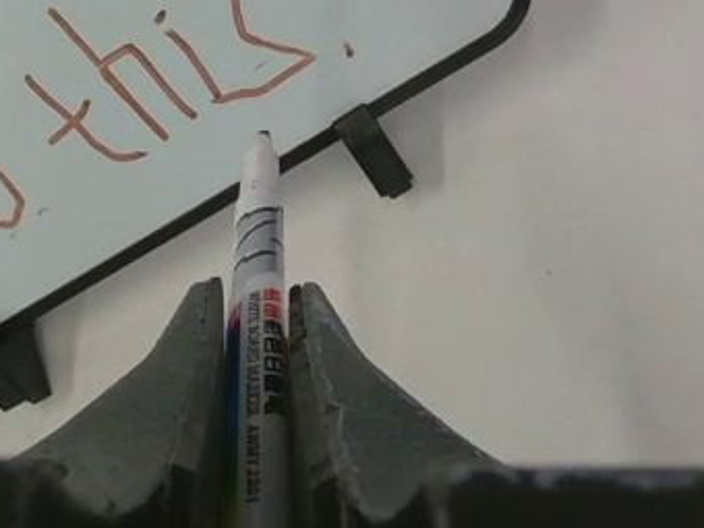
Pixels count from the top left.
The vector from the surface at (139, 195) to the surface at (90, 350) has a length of 68 mm.
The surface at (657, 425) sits 267 mm from the camera.
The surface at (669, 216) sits 287 mm from the camera.
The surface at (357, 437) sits 84 mm from the camera.
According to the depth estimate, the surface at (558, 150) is 306 mm from the camera.
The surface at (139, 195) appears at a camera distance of 305 mm.
